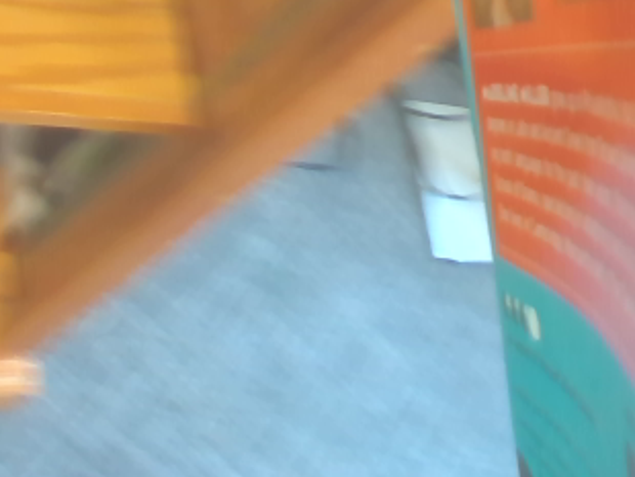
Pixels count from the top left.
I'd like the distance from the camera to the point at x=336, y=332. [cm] 136.7cm.
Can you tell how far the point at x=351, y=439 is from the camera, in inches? 52.6in.
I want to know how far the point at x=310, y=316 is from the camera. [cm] 135.5cm.
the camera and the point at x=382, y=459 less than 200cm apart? Yes.
